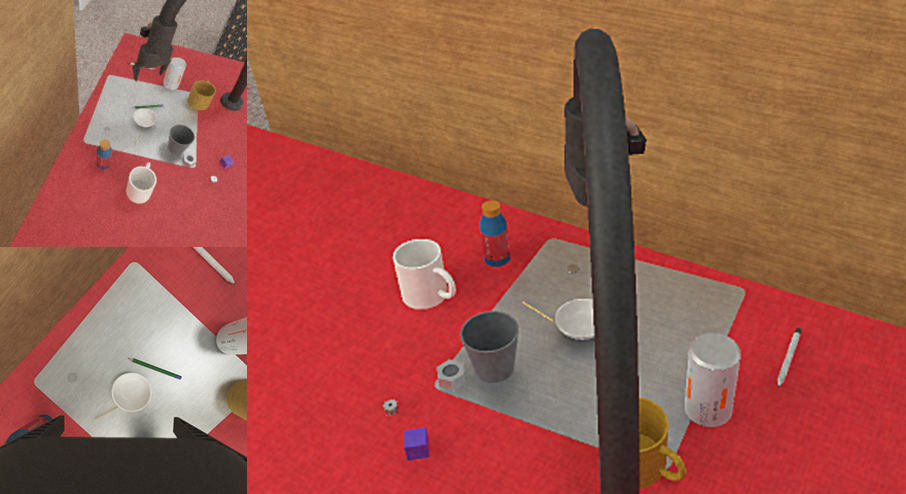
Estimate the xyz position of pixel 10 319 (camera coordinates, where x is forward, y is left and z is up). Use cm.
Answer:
(55.6, 46.5, 20.9)

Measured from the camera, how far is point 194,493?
0.093ft

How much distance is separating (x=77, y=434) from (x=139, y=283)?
38.1 cm

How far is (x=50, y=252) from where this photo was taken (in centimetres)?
46.5

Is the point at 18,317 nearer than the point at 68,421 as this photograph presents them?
No

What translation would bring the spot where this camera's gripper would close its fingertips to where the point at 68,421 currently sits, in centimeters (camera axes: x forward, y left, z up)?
(22.1, 13.1, -8.1)

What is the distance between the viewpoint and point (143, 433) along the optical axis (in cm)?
32.4

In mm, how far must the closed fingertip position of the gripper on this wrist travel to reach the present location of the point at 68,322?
280

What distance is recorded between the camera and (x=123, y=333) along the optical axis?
0.304 m

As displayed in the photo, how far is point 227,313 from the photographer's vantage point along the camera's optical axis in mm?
287

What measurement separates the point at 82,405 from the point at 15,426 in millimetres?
187

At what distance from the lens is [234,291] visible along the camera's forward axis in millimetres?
282

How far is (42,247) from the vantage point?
0.434 meters

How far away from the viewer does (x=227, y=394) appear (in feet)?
0.990

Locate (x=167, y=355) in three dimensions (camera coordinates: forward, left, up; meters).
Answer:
(0.303, -0.097, 0.033)

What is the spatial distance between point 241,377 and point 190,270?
0.254 meters

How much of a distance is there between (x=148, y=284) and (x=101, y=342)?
0.160m

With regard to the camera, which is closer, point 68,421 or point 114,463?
point 114,463

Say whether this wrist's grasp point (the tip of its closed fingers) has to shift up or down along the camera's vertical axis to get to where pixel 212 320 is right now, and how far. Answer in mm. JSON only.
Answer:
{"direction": "up", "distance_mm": 153}

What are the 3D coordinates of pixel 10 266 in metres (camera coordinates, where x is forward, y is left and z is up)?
(0.412, 0.345, 0.317)

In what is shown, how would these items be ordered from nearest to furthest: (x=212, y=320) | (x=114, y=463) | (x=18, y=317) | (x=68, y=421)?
1. (x=114, y=463)
2. (x=212, y=320)
3. (x=68, y=421)
4. (x=18, y=317)

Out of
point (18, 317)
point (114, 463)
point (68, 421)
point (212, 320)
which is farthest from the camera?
point (18, 317)

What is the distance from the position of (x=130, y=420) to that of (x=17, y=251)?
57.6 cm

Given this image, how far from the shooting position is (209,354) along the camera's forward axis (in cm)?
29.6

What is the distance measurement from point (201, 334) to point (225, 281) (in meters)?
0.118

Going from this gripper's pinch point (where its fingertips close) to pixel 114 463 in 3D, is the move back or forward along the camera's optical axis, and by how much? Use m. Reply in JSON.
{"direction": "back", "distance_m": 0.079}
